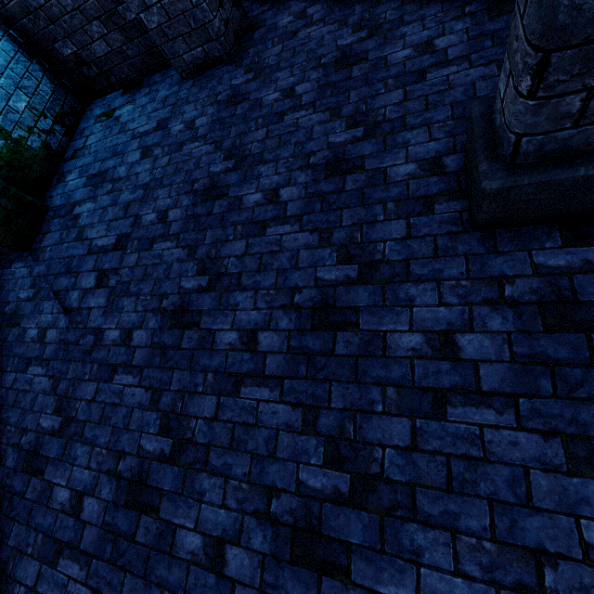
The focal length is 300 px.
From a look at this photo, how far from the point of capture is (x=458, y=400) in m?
1.84

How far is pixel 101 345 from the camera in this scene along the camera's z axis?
127 inches

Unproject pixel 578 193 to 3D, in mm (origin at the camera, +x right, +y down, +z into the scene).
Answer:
(1604, -589, 1691)

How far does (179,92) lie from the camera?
15.0 feet

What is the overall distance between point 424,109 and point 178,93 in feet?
12.6

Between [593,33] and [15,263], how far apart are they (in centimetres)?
654

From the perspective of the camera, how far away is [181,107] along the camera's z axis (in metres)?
4.39

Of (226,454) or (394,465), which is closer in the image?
(394,465)

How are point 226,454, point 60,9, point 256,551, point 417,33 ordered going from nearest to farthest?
point 256,551, point 226,454, point 417,33, point 60,9

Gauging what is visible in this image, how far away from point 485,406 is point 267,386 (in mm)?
1472

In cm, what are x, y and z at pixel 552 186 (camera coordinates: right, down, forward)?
(143, -62, 166)

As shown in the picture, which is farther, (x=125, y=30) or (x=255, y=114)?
(x=125, y=30)

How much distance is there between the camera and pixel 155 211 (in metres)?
3.72

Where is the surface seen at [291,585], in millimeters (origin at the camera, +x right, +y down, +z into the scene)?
(-31, 1770, 1824)

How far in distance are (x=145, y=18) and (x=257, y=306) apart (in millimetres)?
4316

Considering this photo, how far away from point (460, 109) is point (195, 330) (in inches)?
121

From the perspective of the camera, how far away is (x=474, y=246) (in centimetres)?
212

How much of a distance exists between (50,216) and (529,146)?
6123 millimetres

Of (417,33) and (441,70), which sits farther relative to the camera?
(417,33)

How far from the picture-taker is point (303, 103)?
11.1ft

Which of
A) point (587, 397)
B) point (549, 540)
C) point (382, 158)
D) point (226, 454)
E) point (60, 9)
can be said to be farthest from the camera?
point (60, 9)

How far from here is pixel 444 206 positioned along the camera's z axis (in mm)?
2314

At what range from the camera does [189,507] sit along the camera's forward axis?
223 cm
